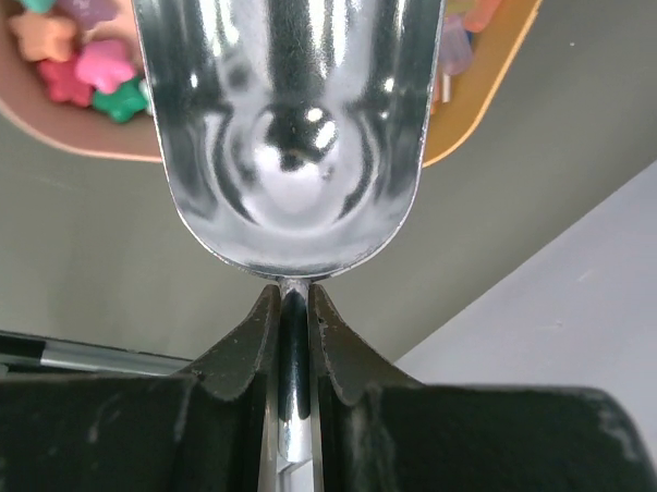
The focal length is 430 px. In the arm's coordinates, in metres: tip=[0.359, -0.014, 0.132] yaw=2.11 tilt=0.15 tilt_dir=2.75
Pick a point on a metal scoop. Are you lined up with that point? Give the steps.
Metal scoop: at (290, 75)
Where the gripper would land: (274, 118)
Error right in the picture ≈ -0.002 m
Error up in the picture ≈ 0.080 m
Picture right, in the arm's axes = (cos(yaw), sin(yaw)) = (cos(2.11), sin(2.11)) = (-0.513, 0.858)
Picture up, in the arm's axes = (-sin(yaw), cos(yaw)) = (-0.858, -0.513)
Move = error right · picture right + error up · picture up = -0.002 · (-0.513, 0.858) + 0.080 · (-0.858, -0.513) = (-0.068, -0.043) m
Target = tip + move = (0.359, -0.014) + (-0.068, -0.043) = (0.291, -0.057) m
Length of the move = √((-0.068)² + (-0.043)²) = 0.080 m
Lined up (within 0.02 m)? 0.080 ≥ 0.02, so no
